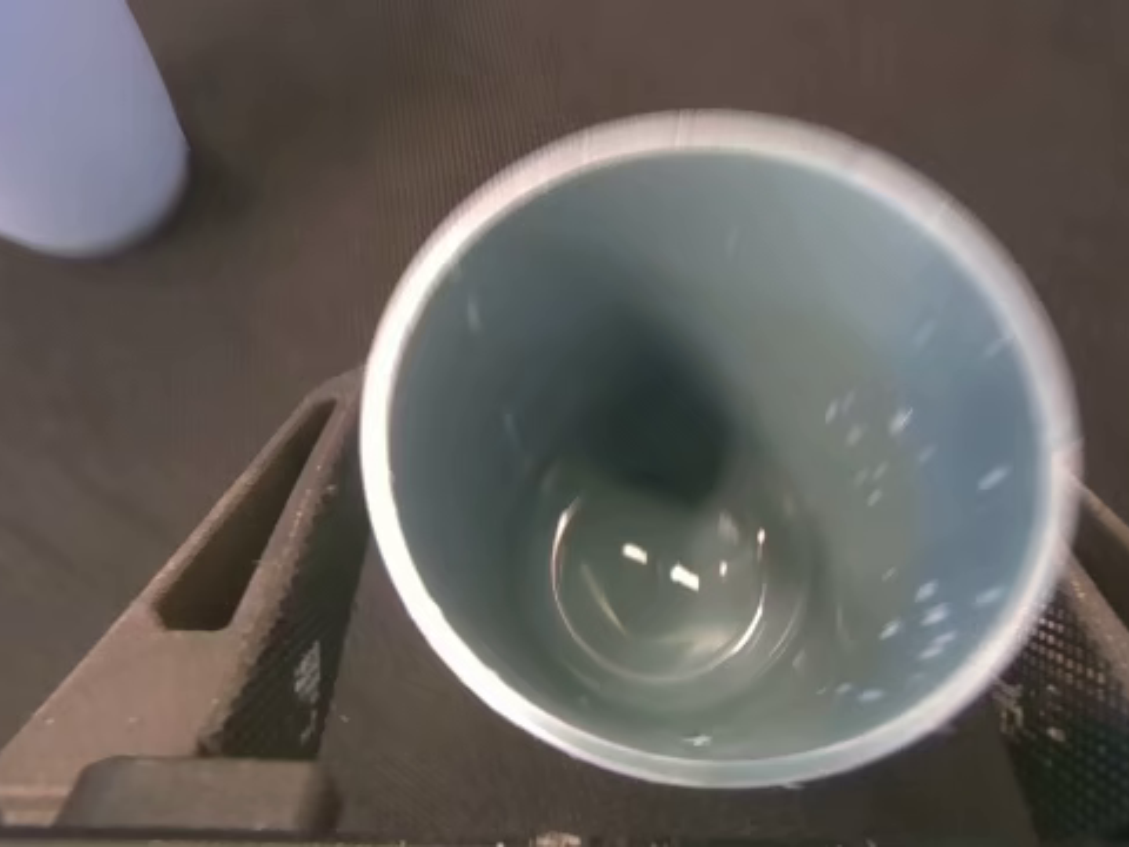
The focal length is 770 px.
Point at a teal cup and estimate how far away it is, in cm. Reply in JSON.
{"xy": [723, 438], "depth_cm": 15.8}
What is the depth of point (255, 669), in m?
0.080
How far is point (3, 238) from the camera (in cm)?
20.2
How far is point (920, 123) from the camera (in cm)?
21.2
